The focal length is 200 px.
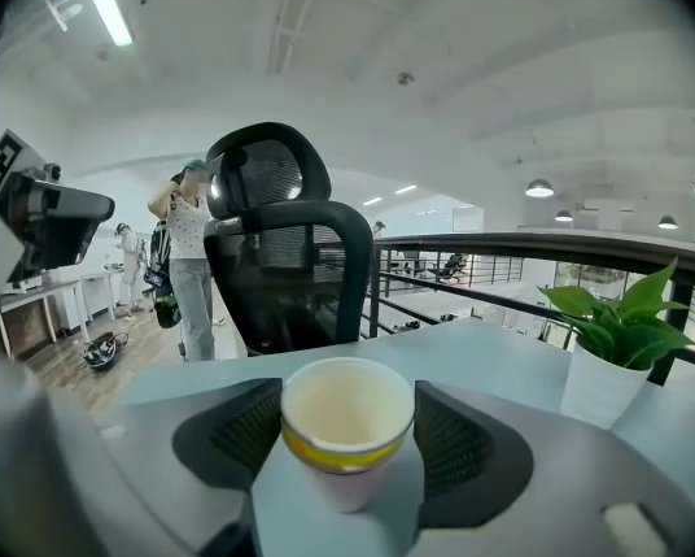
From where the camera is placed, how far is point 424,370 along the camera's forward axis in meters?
0.292

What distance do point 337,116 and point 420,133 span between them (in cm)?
157.4

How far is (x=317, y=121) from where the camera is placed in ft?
7.849

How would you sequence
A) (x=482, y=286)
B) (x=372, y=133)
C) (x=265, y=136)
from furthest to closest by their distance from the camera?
1. (x=482, y=286)
2. (x=372, y=133)
3. (x=265, y=136)

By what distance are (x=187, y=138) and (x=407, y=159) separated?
11.031ft

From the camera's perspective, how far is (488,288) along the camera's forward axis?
4738 mm

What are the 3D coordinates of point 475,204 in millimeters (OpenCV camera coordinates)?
(3027, -1786, 4082)

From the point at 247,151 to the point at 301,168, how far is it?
0.370ft

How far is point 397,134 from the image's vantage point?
288.5 centimetres

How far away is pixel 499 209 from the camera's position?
4.491 meters

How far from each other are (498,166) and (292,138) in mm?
5900

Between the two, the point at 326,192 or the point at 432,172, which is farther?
the point at 432,172

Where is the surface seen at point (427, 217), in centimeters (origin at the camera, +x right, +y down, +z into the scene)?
(223.7, -172.9, 522.2)

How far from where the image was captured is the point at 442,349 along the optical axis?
35.7 centimetres

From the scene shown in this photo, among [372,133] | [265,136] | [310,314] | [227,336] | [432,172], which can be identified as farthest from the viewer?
[432,172]

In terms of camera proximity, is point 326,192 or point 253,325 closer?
point 326,192

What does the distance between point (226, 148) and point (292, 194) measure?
0.160m

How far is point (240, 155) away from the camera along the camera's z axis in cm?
31.6

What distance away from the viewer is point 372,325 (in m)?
1.390

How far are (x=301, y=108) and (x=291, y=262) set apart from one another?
305.3 centimetres

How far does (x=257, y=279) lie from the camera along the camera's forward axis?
0.441 metres

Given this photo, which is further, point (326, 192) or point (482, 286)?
point (482, 286)

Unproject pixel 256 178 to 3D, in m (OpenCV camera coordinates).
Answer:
(-0.176, -0.195, 0.341)
